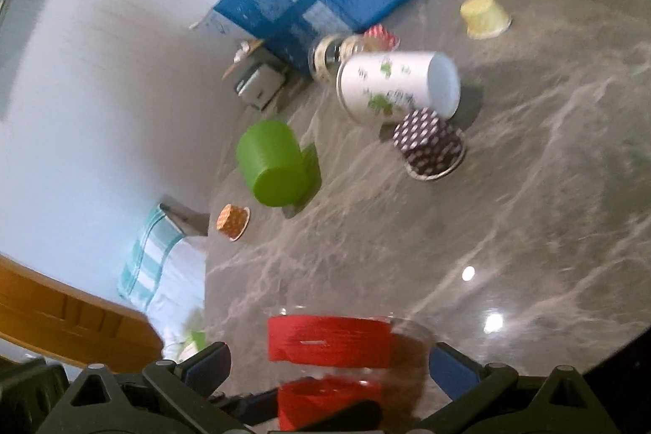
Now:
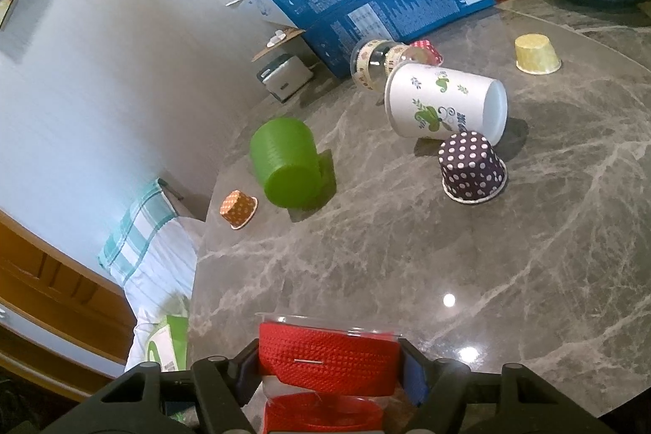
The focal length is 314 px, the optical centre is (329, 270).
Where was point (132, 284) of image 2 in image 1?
[153, 308]
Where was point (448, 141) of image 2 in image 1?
[402, 123]
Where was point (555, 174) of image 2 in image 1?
[513, 133]
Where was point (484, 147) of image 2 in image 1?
[434, 122]
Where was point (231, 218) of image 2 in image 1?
[227, 231]
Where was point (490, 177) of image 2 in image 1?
[446, 150]
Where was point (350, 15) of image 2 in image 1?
[304, 16]
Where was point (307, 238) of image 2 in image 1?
[295, 237]
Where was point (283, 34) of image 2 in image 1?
[247, 47]
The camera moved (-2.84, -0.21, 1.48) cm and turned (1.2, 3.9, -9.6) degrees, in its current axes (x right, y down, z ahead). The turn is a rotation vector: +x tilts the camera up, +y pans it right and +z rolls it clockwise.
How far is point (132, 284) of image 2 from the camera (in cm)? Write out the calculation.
Same point in image 1: (153, 308)
Lens distortion: too large to triangulate
Depth by eye ≈ 92.5 cm
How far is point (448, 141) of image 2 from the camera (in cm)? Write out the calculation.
Same point in image 1: (402, 123)
Lens distortion: too large to triangulate
Depth by eye ≈ 19.4 cm
